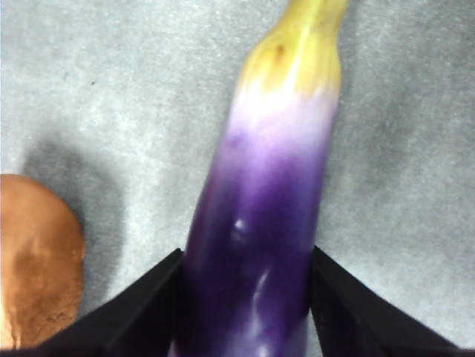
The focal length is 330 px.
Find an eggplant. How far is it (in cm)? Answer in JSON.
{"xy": [243, 303], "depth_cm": 8.9}
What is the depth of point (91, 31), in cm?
13.1
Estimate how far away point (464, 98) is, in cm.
11.1
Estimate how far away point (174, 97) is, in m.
0.130
